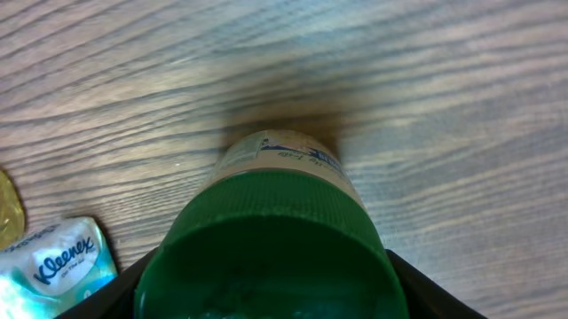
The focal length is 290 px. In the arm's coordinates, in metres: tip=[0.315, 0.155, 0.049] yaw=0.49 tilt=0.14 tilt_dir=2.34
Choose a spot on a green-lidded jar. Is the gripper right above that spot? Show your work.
Green-lidded jar: at (271, 252)
Spot straight below the gripper: (286, 193)
Error right in the image ≈ -0.001 m
Error up in the image ≈ 0.023 m, after correcting for the viewing angle (in raw pixels, the point is below the landing spot)
Image right, in the arm's axes = (cos(yaw), sin(yaw)) = (cos(0.49), sin(0.49)) = (0.882, 0.471)
Image up, in the arm's axes = (-sin(yaw), cos(yaw)) = (-0.471, 0.882)
Move = error right * image right + error up * image up = -0.001 * (0.882, 0.471) + 0.023 * (-0.471, 0.882) = (-0.012, 0.020) m
Target = tip + move = (0.315, 0.155) + (-0.012, 0.020) = (0.303, 0.175) m
Length of the move = sqrt((-0.012)^2 + 0.020^2) = 0.023 m
Lined up (within 0.02 m)? 0.023 >= 0.02, so no
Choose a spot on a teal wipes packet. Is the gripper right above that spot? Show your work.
Teal wipes packet: at (56, 264)
Spot straight below the gripper: (286, 193)
Error right in the image ≈ -0.105 m
Error up in the image ≈ -0.025 m
Image right, in the arm's axes = (cos(yaw), sin(yaw)) = (cos(0.49), sin(0.49)) = (0.882, 0.471)
Image up, in the arm's axes = (-sin(yaw), cos(yaw)) = (-0.471, 0.882)
Move = error right * image right + error up * image up = -0.105 * (0.882, 0.471) + (-0.025) * (-0.471, 0.882) = (-0.081, -0.072) m
Target = tip + move = (0.315, 0.155) + (-0.081, -0.072) = (0.234, 0.083) m
Length of the move = sqrt((-0.081)^2 + (-0.072)^2) = 0.108 m
Lined up (within 0.02 m)? 0.108 >= 0.02, so no
